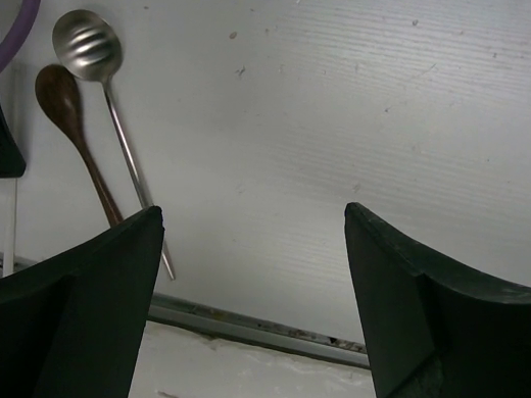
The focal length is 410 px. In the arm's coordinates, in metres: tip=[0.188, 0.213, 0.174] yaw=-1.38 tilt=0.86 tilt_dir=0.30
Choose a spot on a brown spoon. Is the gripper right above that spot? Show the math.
Brown spoon: pixel (57, 92)
Going straight down, the gripper lands at: (286, 182)
Offset right in the image ≈ -0.170 m
Offset up in the image ≈ 0.069 m
Image right, in the arm's axes = (cos(yaw), sin(yaw)) = (cos(-1.38), sin(-1.38)) = (0.190, -0.982)
Image up, in the arm's axes = (-sin(yaw), cos(yaw)) = (0.982, 0.190)
Move = offset right × image right + offset up × image up = -0.170 × (0.190, -0.982) + 0.069 × (0.982, 0.190) = (0.035, 0.180) m
Goal = tip + move = (0.188, 0.213) + (0.035, 0.180) = (0.223, 0.393) m
Length of the move = √(0.035² + 0.180²) = 0.183 m
Lined up (within 0.02 m)? 0.183 ≥ 0.02, so no
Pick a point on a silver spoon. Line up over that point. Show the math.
Silver spoon: pixel (85, 41)
Going straight down, the gripper lands at: (286, 182)
Offset right in the image ≈ -0.141 m
Offset up in the image ≈ 0.104 m
Image right, in the arm's axes = (cos(yaw), sin(yaw)) = (cos(-1.38), sin(-1.38)) = (0.190, -0.982)
Image up, in the arm's axes = (-sin(yaw), cos(yaw)) = (0.982, 0.190)
Move = offset right × image right + offset up × image up = -0.141 × (0.190, -0.982) + 0.104 × (0.982, 0.190) = (0.075, 0.158) m
Goal = tip + move = (0.188, 0.213) + (0.075, 0.158) = (0.263, 0.371) m
Length of the move = √(0.075² + 0.158²) = 0.175 m
Already lined up (within 0.02 m)? 0.175 ≥ 0.02, so no
